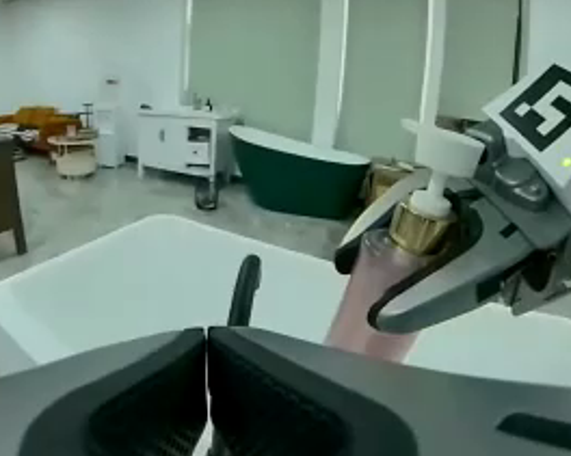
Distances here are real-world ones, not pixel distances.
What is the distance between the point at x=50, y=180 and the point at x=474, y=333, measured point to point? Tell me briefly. Roughly 3.71 meters in a straight line.
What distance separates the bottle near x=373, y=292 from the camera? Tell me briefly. 0.21 meters or so.
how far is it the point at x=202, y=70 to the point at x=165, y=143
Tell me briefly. Roughly 1.00 meters in a straight line.
